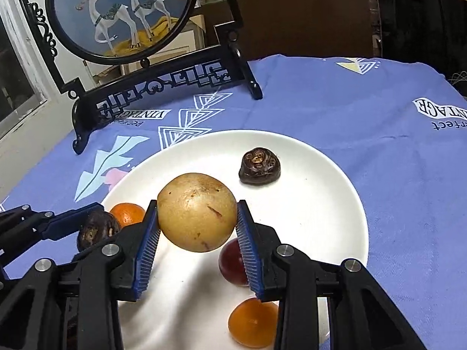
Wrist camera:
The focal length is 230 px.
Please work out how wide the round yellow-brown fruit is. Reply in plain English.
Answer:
That'd be about 0.039m.
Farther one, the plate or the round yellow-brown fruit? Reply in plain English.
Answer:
That's the plate.
